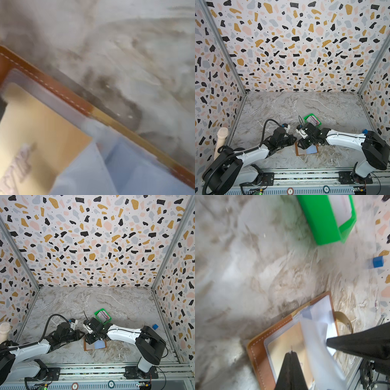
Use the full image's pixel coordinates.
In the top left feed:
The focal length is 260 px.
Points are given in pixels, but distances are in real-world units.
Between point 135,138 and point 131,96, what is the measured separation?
0.019m

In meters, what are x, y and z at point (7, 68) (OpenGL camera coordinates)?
(-0.048, 0.015, -0.131)

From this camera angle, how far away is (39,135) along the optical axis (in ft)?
0.426

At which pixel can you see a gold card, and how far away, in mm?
(11, 166), 131 mm

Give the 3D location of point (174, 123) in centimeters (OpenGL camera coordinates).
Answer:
(3.3, -1.1, -13.8)

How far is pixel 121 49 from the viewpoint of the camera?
13.4cm

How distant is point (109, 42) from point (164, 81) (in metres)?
0.030

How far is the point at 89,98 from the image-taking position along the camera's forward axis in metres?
0.136

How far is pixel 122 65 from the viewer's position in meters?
0.134

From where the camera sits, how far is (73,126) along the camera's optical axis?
131mm

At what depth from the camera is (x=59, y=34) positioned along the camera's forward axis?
5.20 inches

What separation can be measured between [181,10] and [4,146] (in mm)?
106

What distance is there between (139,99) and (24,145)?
6.1 cm

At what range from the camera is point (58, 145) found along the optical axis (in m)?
0.130

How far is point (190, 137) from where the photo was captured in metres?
0.138
